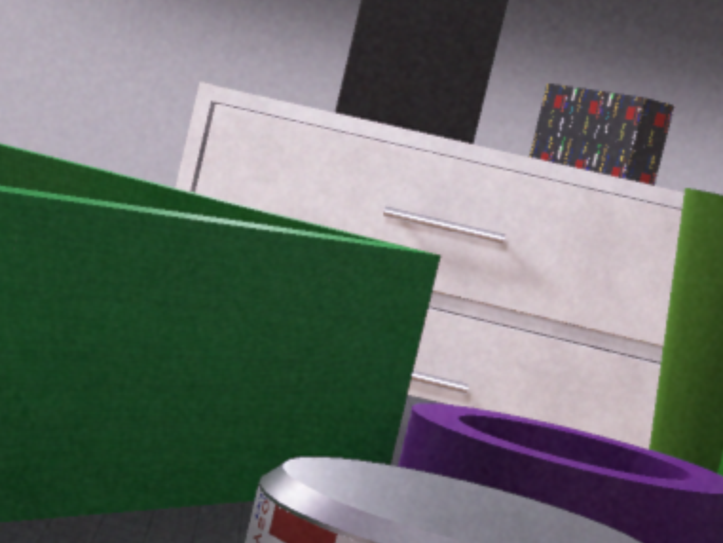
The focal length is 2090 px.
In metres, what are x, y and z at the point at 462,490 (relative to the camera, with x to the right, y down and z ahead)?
(0.021, 0.047, 0.449)

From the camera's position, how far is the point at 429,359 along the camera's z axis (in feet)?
7.187

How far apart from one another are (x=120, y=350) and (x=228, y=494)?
8.0 centimetres

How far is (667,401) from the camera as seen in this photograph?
79.0 cm

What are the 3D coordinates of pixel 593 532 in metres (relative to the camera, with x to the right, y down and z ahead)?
(0.047, 0.054, 0.435)

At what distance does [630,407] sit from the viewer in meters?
2.171

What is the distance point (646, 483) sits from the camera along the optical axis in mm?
627

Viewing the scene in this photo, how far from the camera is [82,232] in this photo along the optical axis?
1.551 feet

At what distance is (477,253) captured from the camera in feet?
7.158

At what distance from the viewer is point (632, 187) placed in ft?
7.137

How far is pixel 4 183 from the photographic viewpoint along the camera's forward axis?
2.319 feet

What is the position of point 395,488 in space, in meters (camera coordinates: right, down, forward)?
(0.007, 0.044, 0.429)

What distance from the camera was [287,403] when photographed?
1.905ft
